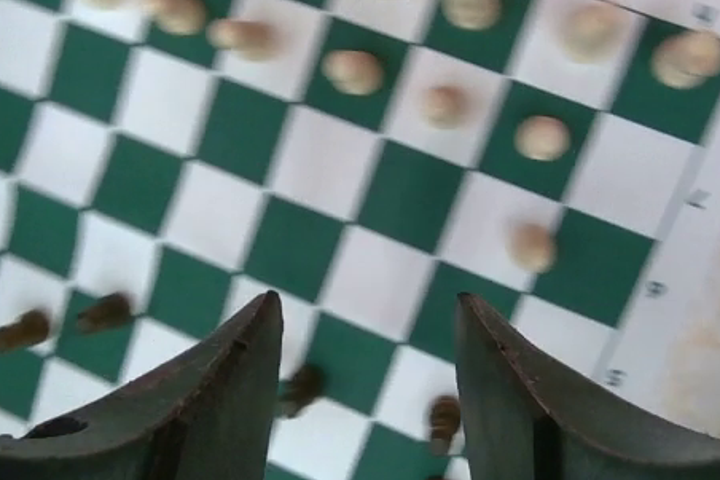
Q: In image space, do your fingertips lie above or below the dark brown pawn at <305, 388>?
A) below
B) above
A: B
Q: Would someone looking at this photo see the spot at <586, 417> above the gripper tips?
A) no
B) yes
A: A
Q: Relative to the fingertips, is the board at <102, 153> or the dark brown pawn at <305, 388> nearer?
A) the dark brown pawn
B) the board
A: A
